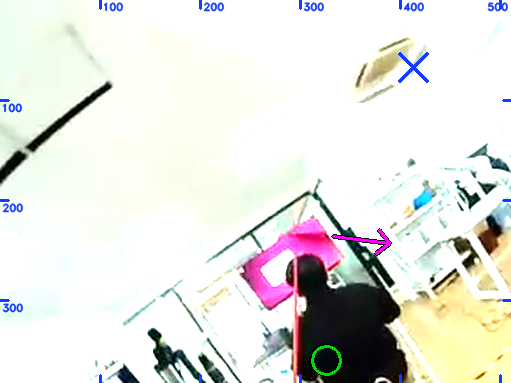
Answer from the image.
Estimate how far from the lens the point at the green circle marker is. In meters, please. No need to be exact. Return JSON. {"answer_m": 1.5}
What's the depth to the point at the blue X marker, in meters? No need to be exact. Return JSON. {"answer_m": 4.4}
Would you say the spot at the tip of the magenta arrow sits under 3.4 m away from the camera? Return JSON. {"answer": false}
